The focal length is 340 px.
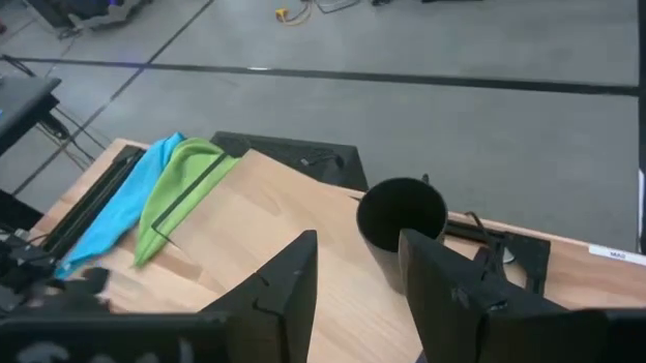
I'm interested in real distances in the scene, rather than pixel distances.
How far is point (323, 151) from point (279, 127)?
114.8 centimetres

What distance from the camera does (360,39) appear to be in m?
2.533

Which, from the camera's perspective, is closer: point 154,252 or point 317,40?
point 154,252

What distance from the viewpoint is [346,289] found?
0.395 meters

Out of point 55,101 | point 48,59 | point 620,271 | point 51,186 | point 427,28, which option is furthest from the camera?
point 48,59

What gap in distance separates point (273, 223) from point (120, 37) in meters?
4.628

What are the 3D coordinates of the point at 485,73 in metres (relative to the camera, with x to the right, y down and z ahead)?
(0.945, -0.628, 1.948)

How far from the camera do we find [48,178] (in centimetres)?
265.6

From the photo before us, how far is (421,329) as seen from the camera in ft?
0.285

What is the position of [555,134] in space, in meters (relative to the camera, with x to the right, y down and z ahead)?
(1.101, -0.220, 1.571)

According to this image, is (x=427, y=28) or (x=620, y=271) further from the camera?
(x=427, y=28)

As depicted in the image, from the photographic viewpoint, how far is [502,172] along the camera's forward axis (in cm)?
153.7

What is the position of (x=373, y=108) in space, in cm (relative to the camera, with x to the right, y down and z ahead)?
(30.5, -44.5, 204.1)

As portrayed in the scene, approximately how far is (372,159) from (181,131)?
1.514 m

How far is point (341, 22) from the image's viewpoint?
2.768 metres

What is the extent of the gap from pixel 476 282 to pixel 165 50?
13.129 feet

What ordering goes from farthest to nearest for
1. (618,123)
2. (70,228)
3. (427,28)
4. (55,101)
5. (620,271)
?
(427,28) > (618,123) > (55,101) > (70,228) > (620,271)

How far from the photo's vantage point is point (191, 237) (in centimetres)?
50.4

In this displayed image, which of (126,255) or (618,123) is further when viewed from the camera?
(618,123)

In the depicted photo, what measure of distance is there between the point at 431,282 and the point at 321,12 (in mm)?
3255

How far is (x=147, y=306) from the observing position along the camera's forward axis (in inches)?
24.82

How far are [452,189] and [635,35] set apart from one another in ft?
4.526

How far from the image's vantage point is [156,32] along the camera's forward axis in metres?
3.789
